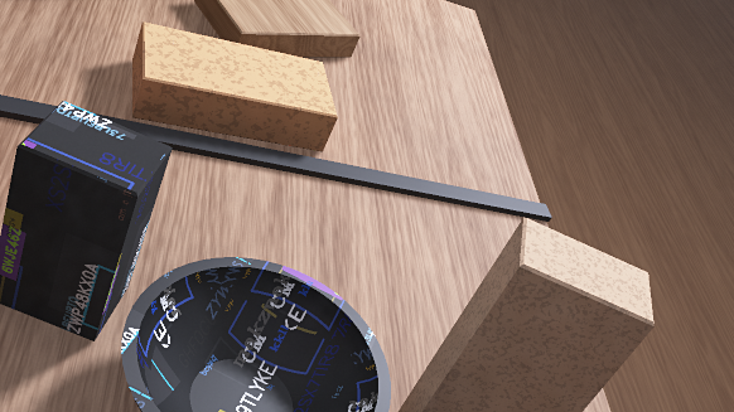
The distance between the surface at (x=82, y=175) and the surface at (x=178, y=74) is 13.5 cm.
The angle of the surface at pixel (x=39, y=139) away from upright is 89°.
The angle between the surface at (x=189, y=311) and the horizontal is 47°.
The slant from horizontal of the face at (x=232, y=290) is 51°.
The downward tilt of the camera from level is 36°.
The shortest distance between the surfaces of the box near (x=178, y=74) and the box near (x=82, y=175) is 8.9 cm.
